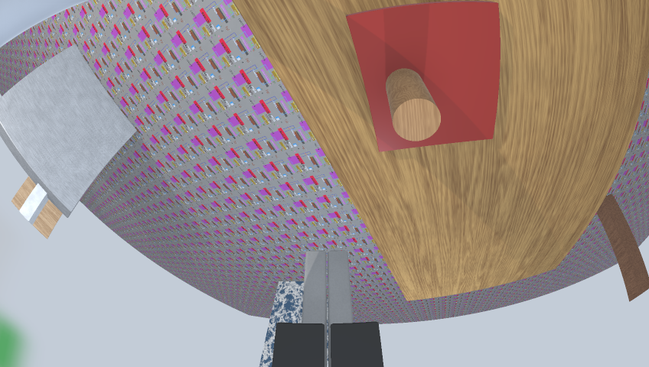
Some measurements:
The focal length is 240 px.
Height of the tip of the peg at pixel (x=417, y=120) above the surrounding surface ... 0.069 metres
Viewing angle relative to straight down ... 47°
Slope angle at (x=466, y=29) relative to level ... 0°
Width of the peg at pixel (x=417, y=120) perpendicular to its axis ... 0.038 metres
